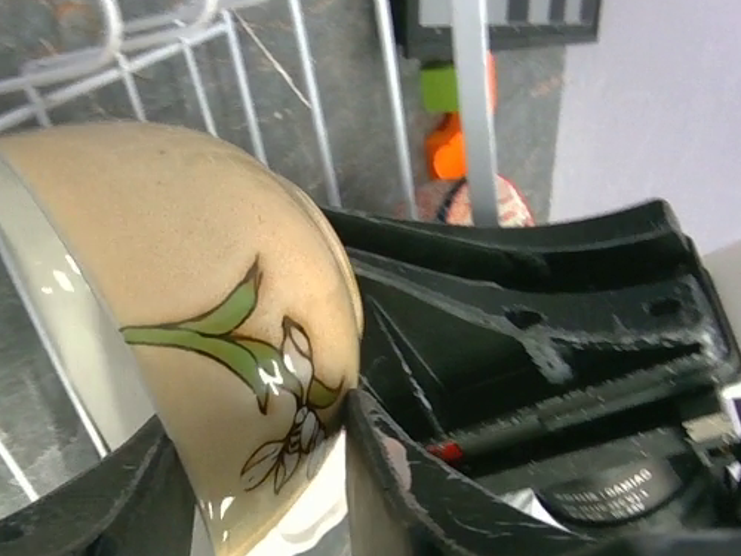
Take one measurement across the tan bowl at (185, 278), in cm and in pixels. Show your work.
Physical span ≈ 8.9 cm
Edges: (82, 124), (311, 478)
Apparent span = √((311 − 82)² + (478 − 124)²) = 422 px
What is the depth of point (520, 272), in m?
0.19
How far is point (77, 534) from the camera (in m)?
0.07
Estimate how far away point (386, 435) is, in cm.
11.2
